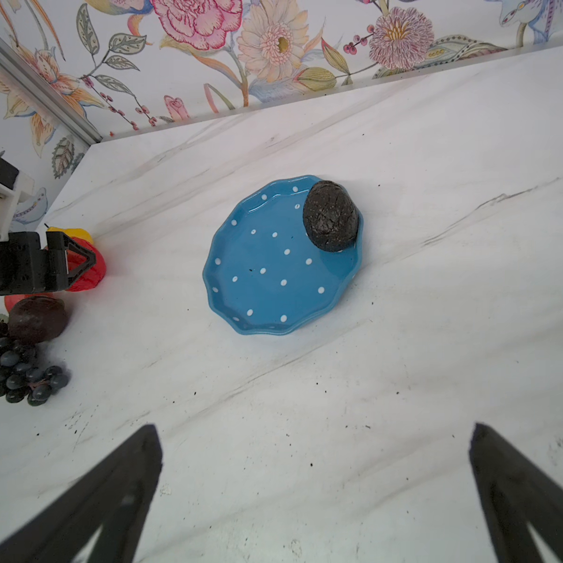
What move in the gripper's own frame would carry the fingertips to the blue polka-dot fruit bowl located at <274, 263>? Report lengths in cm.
left 5.0 centimeters, down 7.0 centimeters, forward 26.9 centimeters
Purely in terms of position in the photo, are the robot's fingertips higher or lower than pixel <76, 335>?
lower
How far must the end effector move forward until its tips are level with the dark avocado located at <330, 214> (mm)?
approx. 233 millimeters
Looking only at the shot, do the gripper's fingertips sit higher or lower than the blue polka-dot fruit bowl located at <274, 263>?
lower
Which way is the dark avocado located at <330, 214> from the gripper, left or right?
right
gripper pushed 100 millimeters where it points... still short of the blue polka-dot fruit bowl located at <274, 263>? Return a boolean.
true
